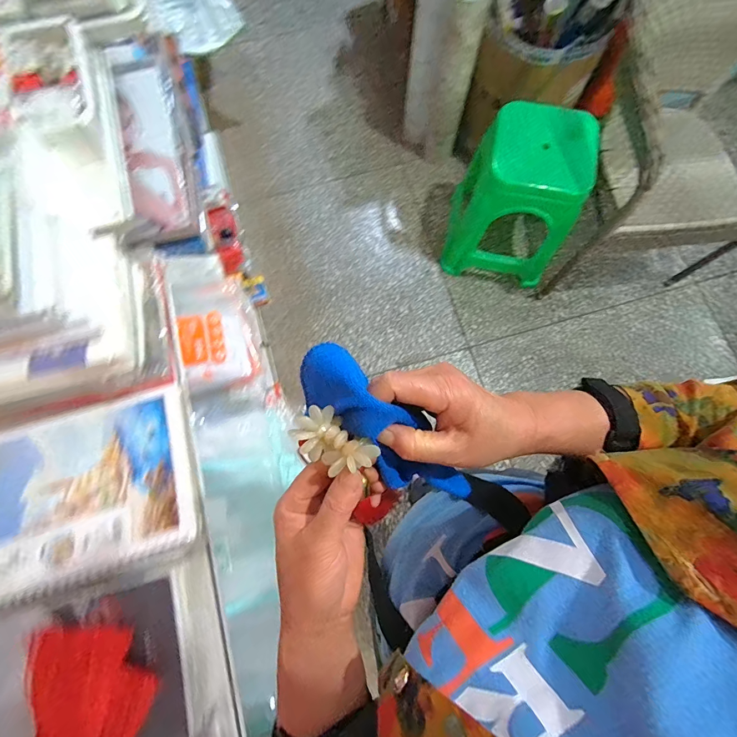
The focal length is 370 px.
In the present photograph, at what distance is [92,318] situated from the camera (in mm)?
463

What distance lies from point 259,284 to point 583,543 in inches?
45.52

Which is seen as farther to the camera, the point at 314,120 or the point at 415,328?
the point at 314,120

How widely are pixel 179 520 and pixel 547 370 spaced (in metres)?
1.25

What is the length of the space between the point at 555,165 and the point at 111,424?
1180 millimetres

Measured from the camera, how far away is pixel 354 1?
64.44 inches

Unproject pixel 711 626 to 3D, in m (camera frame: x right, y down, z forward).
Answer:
(0.158, 0.119, 0.172)

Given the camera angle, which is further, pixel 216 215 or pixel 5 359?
pixel 216 215

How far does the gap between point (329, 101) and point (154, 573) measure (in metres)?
1.78

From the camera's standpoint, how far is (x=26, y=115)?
0.51 m

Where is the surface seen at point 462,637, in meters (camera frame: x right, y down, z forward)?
(0.058, 0.167, 0.231)

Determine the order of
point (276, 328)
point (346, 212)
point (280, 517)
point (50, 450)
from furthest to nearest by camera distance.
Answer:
point (346, 212), point (276, 328), point (50, 450), point (280, 517)

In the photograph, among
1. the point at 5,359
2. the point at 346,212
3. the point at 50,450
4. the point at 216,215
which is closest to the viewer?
the point at 5,359

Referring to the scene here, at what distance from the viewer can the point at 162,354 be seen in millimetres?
558

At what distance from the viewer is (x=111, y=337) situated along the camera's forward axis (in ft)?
1.57

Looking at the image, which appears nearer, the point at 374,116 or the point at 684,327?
the point at 684,327

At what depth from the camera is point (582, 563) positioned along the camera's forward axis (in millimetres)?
228

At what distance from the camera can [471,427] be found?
254mm

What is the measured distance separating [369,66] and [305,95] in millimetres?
296

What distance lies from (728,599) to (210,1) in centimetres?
190.0

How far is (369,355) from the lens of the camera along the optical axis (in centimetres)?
135.8

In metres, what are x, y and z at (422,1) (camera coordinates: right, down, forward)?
(0.157, -1.074, 1.091)

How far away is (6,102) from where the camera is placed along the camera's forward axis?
512mm
